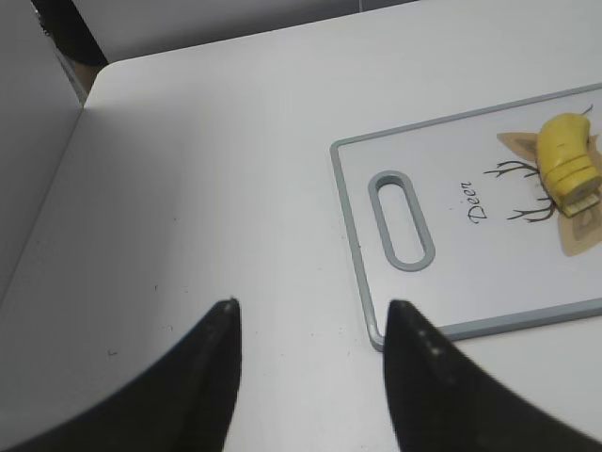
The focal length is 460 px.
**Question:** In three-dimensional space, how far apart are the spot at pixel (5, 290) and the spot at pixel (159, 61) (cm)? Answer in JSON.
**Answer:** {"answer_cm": 35.4}

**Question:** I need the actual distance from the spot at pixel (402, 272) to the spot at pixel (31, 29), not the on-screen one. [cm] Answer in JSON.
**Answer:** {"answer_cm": 47.1}

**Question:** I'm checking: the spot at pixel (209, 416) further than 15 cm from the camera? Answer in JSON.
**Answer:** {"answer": false}

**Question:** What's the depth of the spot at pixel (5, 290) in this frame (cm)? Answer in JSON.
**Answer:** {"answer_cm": 42.4}

